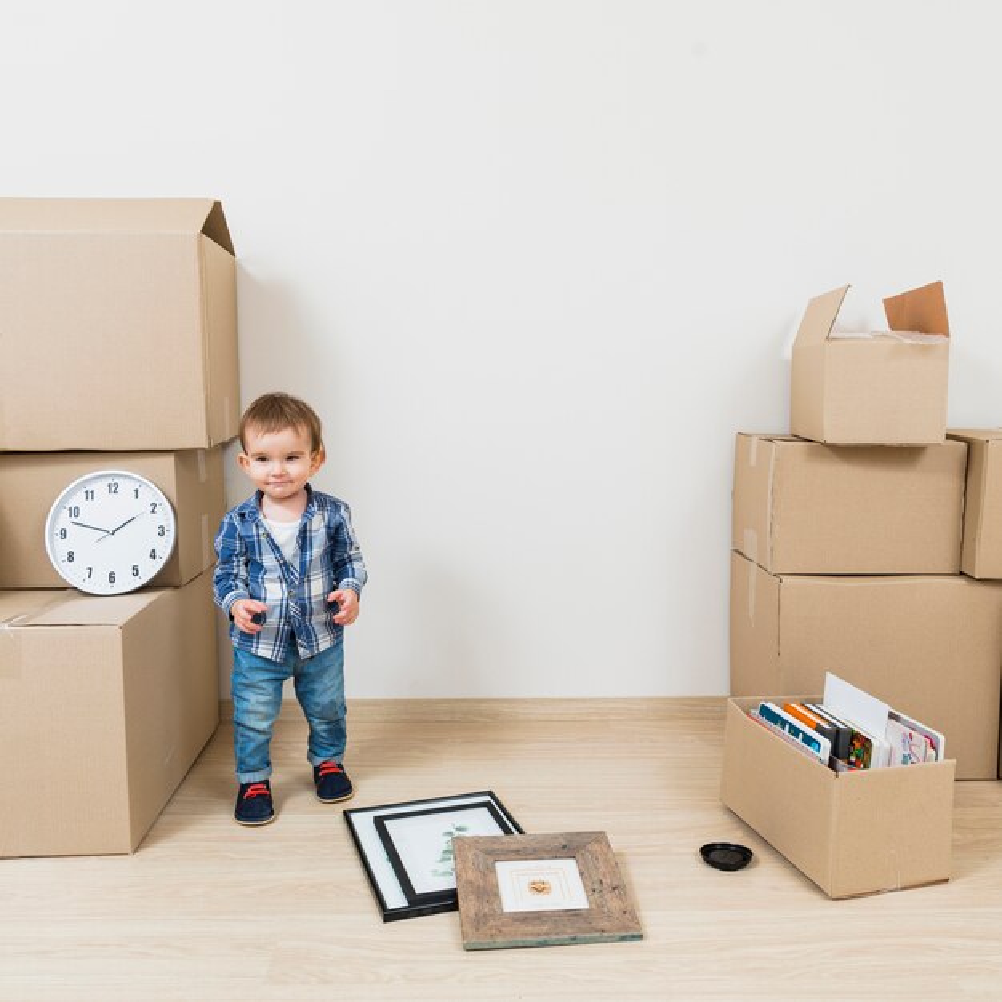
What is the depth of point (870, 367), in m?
1.645
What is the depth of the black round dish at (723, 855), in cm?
143.2
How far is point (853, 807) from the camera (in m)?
1.335
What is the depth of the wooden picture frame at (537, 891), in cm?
130.7
